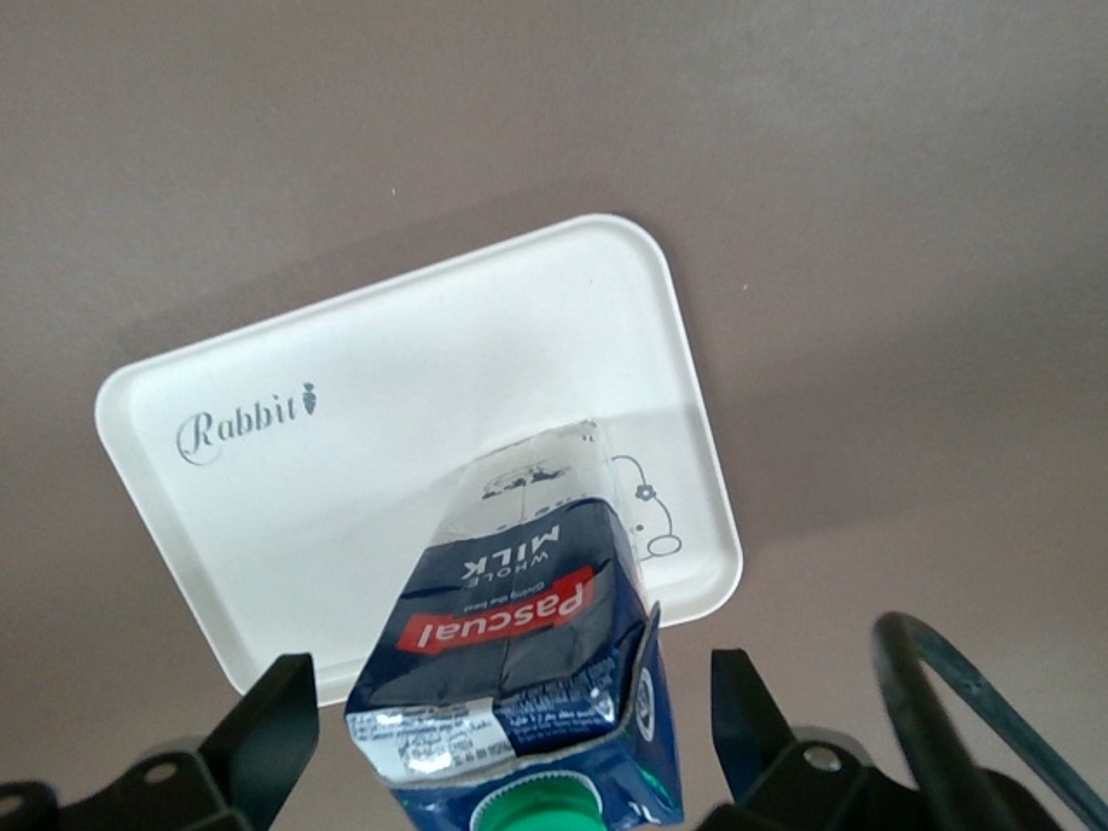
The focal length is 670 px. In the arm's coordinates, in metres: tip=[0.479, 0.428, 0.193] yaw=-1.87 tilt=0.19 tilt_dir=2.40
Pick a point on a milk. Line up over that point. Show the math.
Milk: at (518, 667)
Spot straight below the gripper: (514, 662)
Offset right in the image ≈ 0.002 m
Offset up in the image ≈ 0.001 m
Image right, in the arm's axes = (cos(yaw), sin(yaw)) = (cos(-1.87), sin(-1.87)) = (-0.295, -0.956)
Image up, in the arm's axes = (-sin(yaw), cos(yaw)) = (0.956, -0.295)
Move = offset right * image right + offset up * image up = 0.002 * (-0.295, -0.956) + 0.001 * (0.956, -0.295) = (0.000, -0.002) m
Goal = tip + move = (0.479, 0.428) + (0.000, -0.002) = (0.479, 0.426) m
Length of the move = sqrt(0.000^2 + (-0.002)^2) = 0.002 m
Lined up to begin with (within 0.02 m)? 0.002 < 0.02, so yes
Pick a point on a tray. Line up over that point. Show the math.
Tray: at (400, 459)
Spot straight below the gripper: (514, 662)
Offset right in the image ≈ -0.084 m
Offset up in the image ≈ -0.015 m (measured in the arm's xy plane; from this camera angle, the point appears above the landing spot)
Image right, in the arm's axes = (cos(yaw), sin(yaw)) = (cos(-1.87), sin(-1.87)) = (-0.295, -0.956)
Image up, in the arm's axes = (-sin(yaw), cos(yaw)) = (0.956, -0.295)
Move = offset right * image right + offset up * image up = -0.084 * (-0.295, -0.956) + (-0.015) * (0.956, -0.295) = (0.010, 0.085) m
Goal = tip + move = (0.479, 0.428) + (0.010, 0.085) = (0.489, 0.513) m
Length of the move = sqrt(0.010^2 + 0.085^2) = 0.086 m
Lined up to begin with (within 0.02 m)? 0.086 >= 0.02, so no
